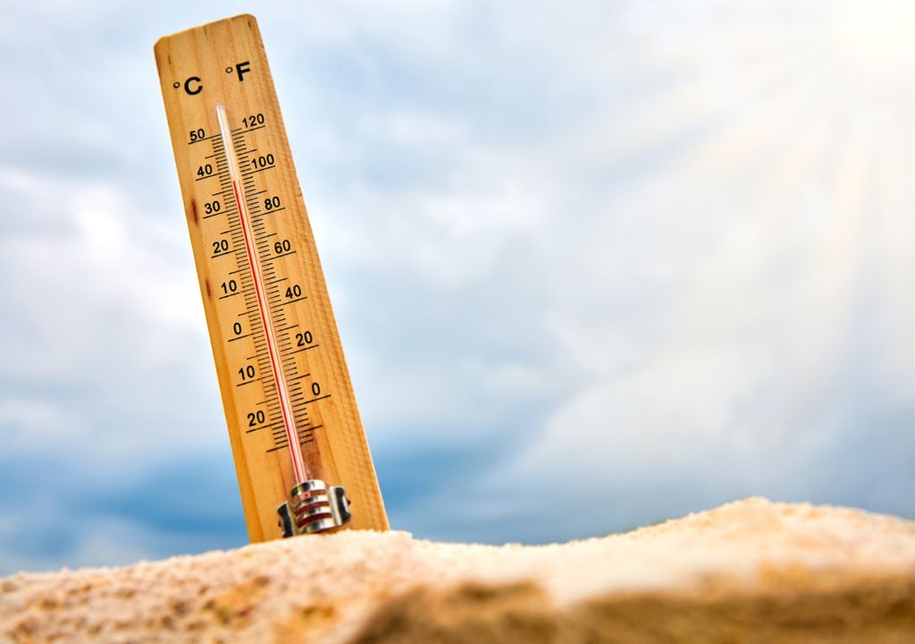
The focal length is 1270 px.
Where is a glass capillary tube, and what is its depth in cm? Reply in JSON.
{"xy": [263, 303], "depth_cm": 41.0}
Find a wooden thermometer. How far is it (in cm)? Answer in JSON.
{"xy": [264, 291], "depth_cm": 41.4}
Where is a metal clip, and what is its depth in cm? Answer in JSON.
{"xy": [313, 508], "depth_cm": 38.1}
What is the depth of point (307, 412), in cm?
40.3
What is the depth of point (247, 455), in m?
0.404
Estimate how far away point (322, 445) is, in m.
0.400
